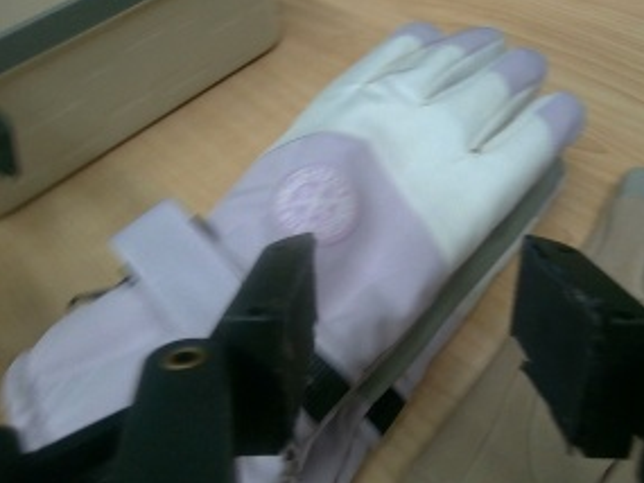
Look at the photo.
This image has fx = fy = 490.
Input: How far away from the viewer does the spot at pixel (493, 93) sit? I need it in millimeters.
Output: 190 mm or so.
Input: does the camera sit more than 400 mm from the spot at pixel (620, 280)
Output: nope
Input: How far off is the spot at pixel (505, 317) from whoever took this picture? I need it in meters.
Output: Roughly 0.207 m.
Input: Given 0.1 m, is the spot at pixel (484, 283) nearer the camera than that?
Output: nope
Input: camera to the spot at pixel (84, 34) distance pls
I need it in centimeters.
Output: Depth: 27.5 cm.
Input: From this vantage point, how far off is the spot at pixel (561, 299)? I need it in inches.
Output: It's roughly 3.0 in from the lens.
